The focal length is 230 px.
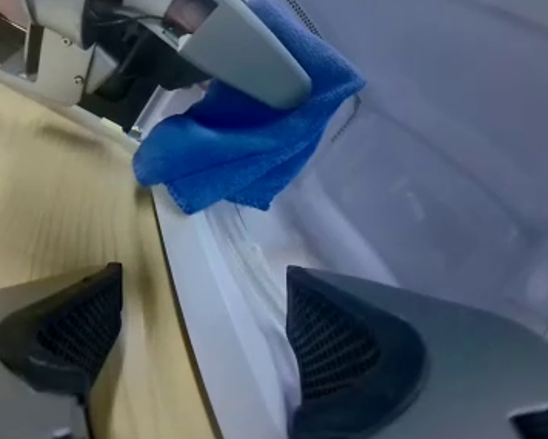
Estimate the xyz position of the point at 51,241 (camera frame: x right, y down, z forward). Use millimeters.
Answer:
(-116, 21, 91)

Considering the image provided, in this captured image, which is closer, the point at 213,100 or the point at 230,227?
the point at 213,100

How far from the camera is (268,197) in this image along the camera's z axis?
160 millimetres

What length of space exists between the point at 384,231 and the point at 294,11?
0.956 feet

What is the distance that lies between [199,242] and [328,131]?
309 mm

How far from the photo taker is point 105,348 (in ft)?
0.201

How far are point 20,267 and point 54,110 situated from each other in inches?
6.13

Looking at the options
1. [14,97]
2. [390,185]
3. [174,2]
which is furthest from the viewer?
[390,185]

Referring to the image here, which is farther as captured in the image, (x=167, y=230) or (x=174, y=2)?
(x=167, y=230)

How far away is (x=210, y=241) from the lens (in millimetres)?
130

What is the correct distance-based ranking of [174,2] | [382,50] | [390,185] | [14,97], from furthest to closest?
[390,185] > [382,50] > [14,97] > [174,2]

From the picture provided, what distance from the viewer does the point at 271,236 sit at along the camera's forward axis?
0.617ft

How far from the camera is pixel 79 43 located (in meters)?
0.056

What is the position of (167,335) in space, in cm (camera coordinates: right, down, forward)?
(-5.4, 6.7, 12.0)

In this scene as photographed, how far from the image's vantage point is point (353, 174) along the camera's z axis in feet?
1.200

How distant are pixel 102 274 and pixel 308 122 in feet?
0.431

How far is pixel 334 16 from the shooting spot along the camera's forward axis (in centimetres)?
17.1

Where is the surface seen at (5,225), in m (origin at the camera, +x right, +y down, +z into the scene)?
(-0.132, 0.015, 0.070)

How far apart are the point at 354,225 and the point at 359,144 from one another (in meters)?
0.123

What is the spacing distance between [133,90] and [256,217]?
0.162 m

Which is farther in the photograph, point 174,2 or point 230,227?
point 230,227

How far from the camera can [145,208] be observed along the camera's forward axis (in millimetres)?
162

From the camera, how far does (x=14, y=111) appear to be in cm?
9.3
